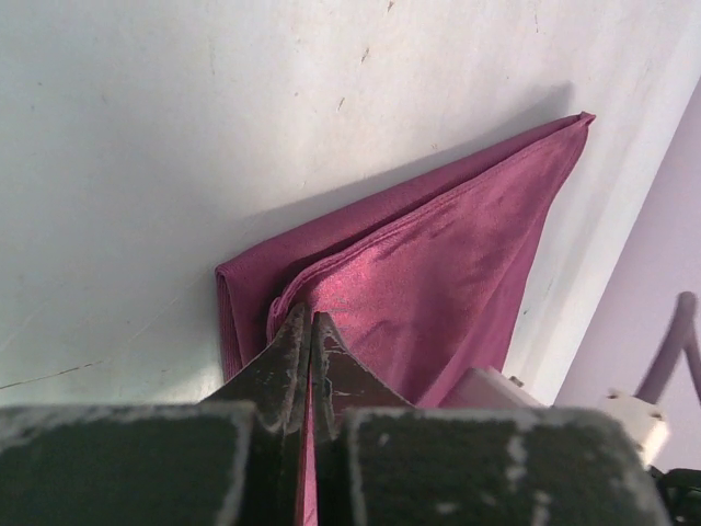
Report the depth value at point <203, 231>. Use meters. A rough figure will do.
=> Point <203, 231> sits about 0.11 meters away.
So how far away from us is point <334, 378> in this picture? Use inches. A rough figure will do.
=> Somewhere near 3 inches.
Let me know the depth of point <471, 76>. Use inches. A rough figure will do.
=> It's 7 inches away.
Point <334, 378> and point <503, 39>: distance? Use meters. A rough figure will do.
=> Close to 0.16 meters.
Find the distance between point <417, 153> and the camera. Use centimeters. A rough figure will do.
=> Depth: 17 centimeters.
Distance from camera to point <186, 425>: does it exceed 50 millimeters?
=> No.
